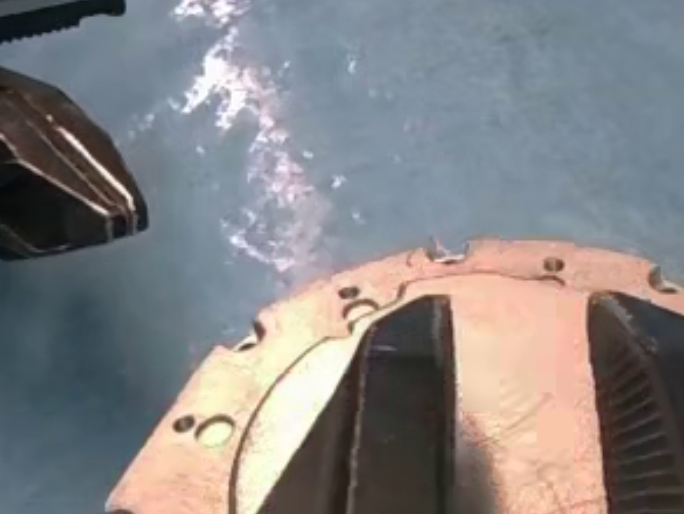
The range from the camera to the surface at column 201, row 106 is 27.7 cm.
The range from the camera to the surface at column 638, row 115 is 22.2 cm.
The nearer to the camera, of the surface at column 15, row 178 and the surface at column 89, row 449, is the surface at column 15, row 178.
